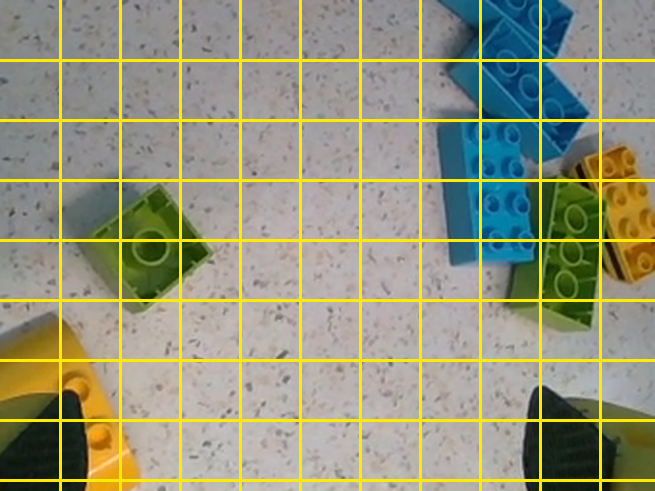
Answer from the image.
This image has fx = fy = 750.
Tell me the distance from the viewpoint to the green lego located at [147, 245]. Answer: 25.9 cm
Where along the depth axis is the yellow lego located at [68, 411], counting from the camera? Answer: 8.9 cm
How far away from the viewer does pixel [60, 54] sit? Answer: 27.2 cm
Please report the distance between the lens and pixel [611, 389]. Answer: 36.8 cm
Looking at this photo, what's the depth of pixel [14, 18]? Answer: 26.6 cm
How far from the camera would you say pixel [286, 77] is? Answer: 31.4 cm
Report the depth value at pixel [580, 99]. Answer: 39.2 cm
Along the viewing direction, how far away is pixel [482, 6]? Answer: 34.4 cm
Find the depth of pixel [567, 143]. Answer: 34.9 cm
